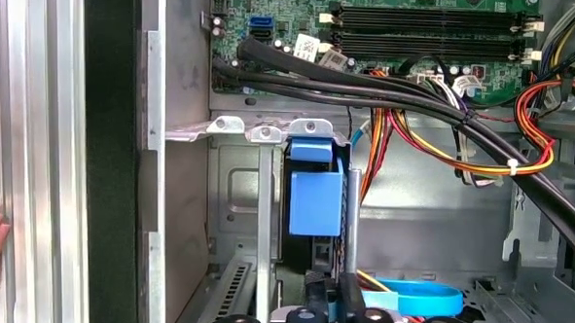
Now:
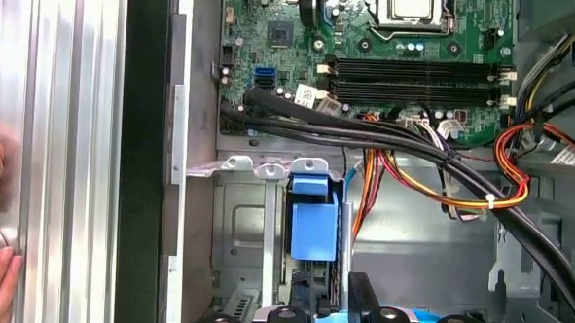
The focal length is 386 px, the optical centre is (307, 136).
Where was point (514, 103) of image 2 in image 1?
[538, 57]
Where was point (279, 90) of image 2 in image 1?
[277, 43]
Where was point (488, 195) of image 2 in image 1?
[511, 160]
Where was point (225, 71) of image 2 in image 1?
[216, 21]
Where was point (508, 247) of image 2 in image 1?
[525, 215]
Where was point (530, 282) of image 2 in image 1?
[548, 251]
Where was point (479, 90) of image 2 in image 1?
[500, 43]
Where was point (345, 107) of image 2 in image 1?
[351, 61]
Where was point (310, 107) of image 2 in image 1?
[312, 61]
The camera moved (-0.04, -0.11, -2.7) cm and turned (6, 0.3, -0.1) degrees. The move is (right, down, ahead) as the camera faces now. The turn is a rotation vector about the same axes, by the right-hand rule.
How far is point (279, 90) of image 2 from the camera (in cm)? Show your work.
In image 1: (277, 43)
Lens distortion: small
Corrected for the turn = (277, 43) rotated by (-6, -0.3, 0.1) degrees = (276, 85)
Shift in y = 85 − 90 = -5 px, too small to triangulate
Estimated depth ≈ 31.5 cm
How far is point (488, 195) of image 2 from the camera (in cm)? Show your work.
In image 1: (511, 160)
Lens distortion: small
Corrected for the turn = (511, 160) rotated by (-6, -0.3, 0.1) degrees = (511, 201)
Shift in x = 511 − 488 = 23 px
Pixels from centre = 511 − 307 = 204 px
Depth = (focal length × move right − pixels from centre × move ahead) ÷ shift = (386 × (-0.04) − 204 × (-2.7)) ÷ 23 = (-15.44 − (-550.8)) ÷ 23 = 535.36 ÷ 23 = 23.3 cm
